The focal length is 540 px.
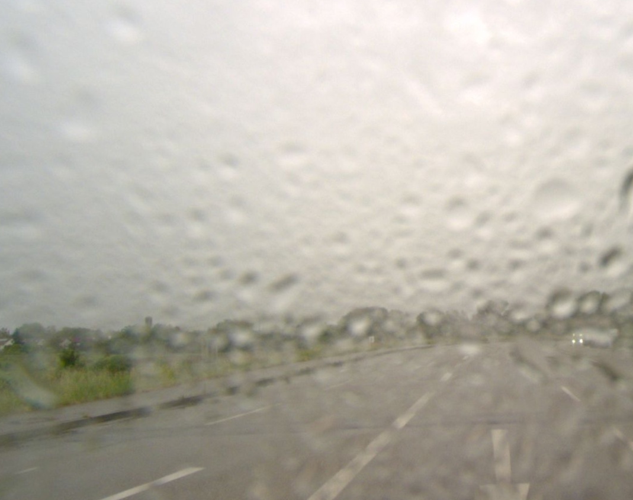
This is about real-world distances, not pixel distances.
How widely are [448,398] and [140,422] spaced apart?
728 centimetres

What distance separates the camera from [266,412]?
41.9 ft

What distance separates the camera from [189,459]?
8392 millimetres

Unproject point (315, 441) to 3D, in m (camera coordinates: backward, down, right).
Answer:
(-8.65, 3.04, 0.01)

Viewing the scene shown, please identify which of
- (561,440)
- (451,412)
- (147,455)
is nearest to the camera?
(561,440)

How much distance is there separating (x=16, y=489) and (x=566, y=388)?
11321 mm

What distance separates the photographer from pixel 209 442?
31.4ft

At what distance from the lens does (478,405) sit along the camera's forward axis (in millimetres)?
10808

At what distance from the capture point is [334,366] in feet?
92.1

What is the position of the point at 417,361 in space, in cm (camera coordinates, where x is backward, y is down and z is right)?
(-2862, 595, 546)

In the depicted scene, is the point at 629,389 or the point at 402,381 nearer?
the point at 629,389

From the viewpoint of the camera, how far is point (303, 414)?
12.0 meters

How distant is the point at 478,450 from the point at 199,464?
3.85m

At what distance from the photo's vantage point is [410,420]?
9.75 meters

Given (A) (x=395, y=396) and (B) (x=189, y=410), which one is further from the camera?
(B) (x=189, y=410)

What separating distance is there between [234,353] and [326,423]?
17431mm

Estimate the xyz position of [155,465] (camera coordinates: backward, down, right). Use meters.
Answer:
(-8.11, 3.03, -2.13)

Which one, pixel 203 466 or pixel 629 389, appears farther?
pixel 629 389

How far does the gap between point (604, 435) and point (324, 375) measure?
16.3 m

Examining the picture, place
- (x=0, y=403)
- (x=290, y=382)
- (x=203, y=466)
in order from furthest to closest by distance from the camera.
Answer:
(x=290, y=382), (x=0, y=403), (x=203, y=466)

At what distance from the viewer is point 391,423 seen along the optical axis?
381 inches

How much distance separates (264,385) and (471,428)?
40.9 feet

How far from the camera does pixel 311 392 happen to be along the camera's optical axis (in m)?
16.8
